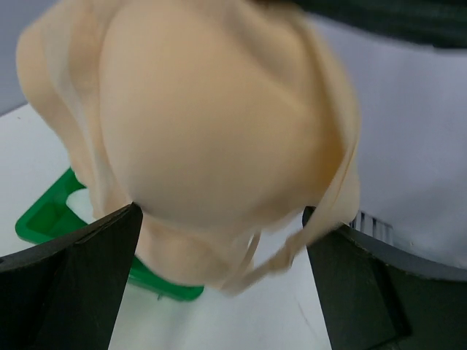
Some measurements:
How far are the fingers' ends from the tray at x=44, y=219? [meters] 0.35m
